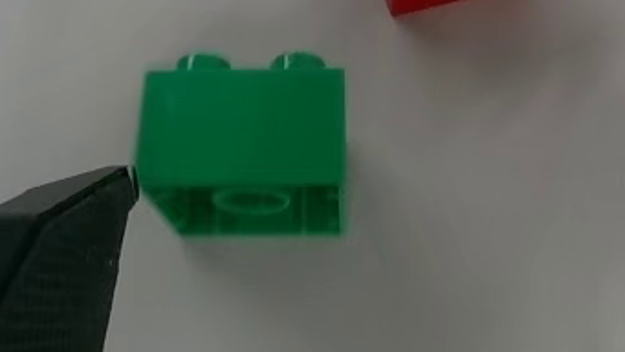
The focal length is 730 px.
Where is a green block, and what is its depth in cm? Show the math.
Location: (242, 147)
Edge pixels: (138, 146), (345, 143)
Span in the image = √((345 − 138)² + (146 − 143)²) = 207 px
Actual span ≈ 3.3 cm
Distance = focal length × actual span / span in the image = 730 × 3.3 / 207 = 11.6 cm
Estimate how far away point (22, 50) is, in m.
0.163
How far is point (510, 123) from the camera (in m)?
0.153
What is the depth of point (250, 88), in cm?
11.8
